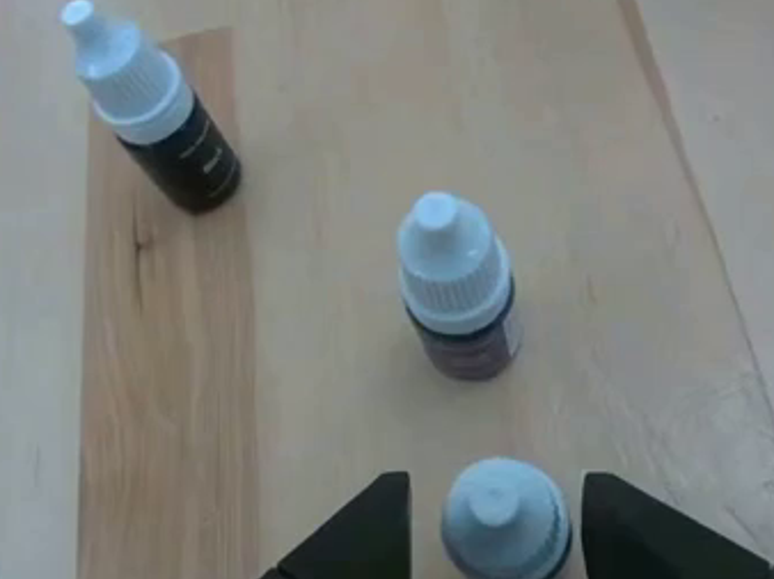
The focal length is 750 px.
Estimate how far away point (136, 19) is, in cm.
19.3
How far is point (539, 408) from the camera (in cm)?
14.0
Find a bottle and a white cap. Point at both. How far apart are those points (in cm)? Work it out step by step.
Bottle: pixel (145, 104), depth ≈ 13.9 cm
White cap: pixel (452, 252), depth ≈ 10.6 cm
Offset in the image plane ≈ 6.5 cm
Depth offset = 13.9 − 10.6 = 3.3 cm
Straight-line distance = √(offset in the image plane² + depth offset²) = √(6.5² + 3.3²) = 7.3 cm
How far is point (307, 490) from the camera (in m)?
0.14
